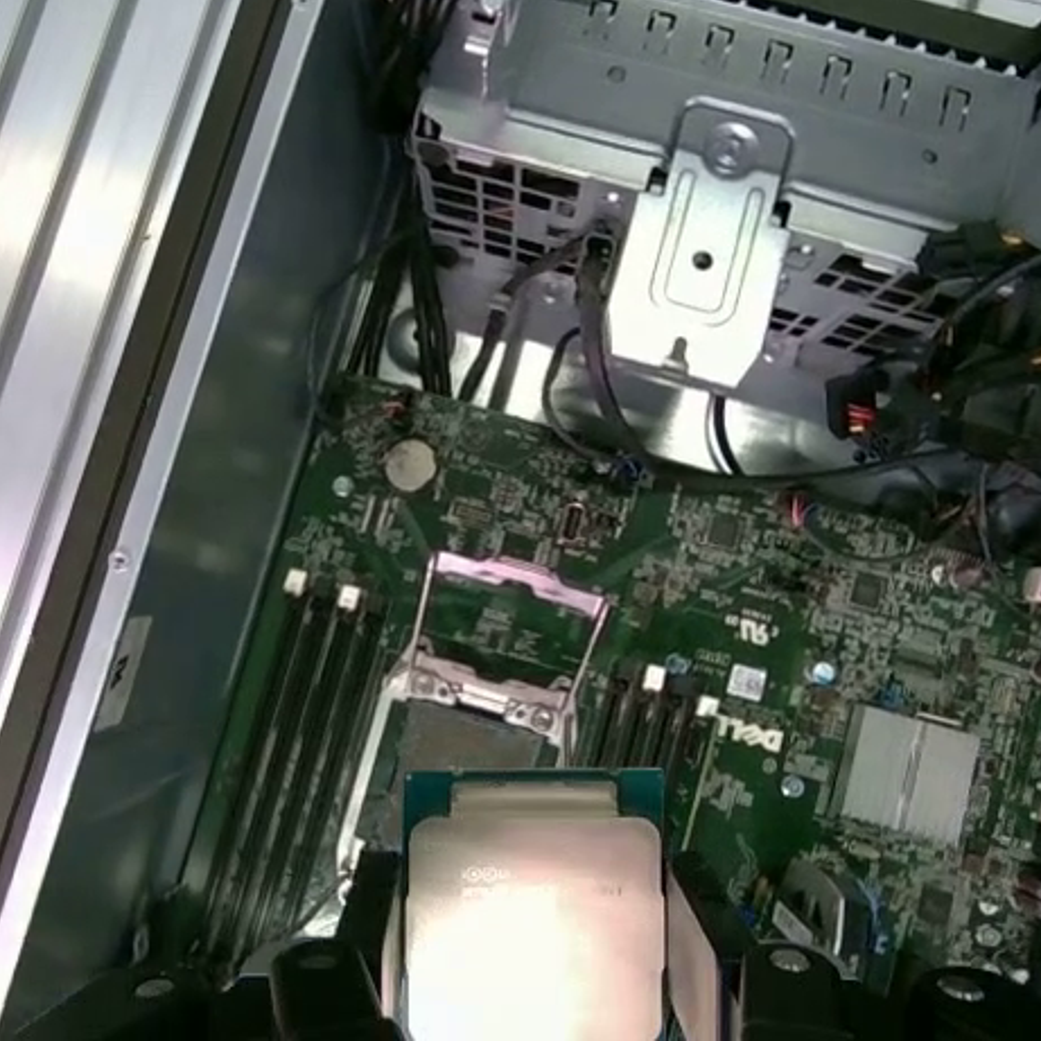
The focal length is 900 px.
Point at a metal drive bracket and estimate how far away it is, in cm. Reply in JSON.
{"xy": [701, 263], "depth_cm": 27.3}
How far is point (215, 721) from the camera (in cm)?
32.9
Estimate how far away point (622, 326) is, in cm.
26.9
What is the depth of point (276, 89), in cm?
20.6
